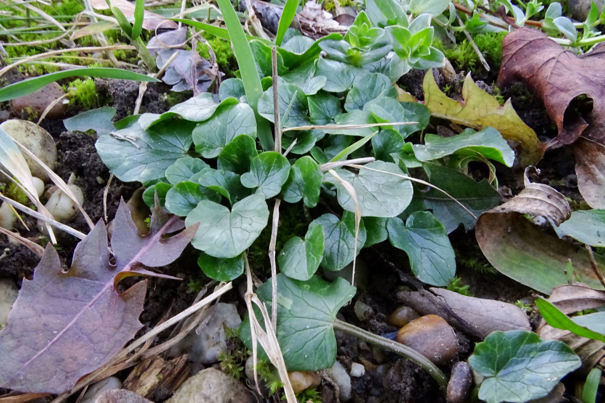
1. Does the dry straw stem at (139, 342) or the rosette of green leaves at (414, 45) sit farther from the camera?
rosette of green leaves
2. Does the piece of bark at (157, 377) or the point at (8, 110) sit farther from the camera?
point at (8, 110)
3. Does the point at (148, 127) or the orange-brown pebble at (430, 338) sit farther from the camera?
point at (148, 127)
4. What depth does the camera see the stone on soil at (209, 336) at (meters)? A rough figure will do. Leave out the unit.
0.16
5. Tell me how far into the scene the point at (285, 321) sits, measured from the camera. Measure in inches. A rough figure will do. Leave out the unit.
6
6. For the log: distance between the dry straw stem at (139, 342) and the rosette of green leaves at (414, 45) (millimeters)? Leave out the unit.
157
